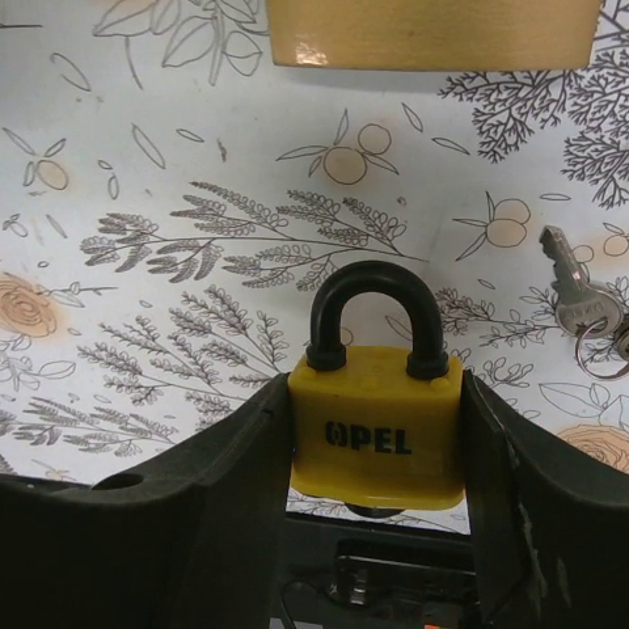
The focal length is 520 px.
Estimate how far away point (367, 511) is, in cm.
13.9
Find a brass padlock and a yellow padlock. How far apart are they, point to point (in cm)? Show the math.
Brass padlock: pixel (430, 32), depth ≈ 10.0 cm
Yellow padlock: pixel (378, 434), depth ≈ 12.7 cm
Gap in the image plane ≈ 8.5 cm
Depth gap = 12.7 − 10.0 = 2.7 cm
Distance = √(gap in the image plane² + depth gap²) = √(8.5² + 2.7²) = 8.9 cm
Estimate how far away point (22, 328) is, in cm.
19.4
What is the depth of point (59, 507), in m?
0.042
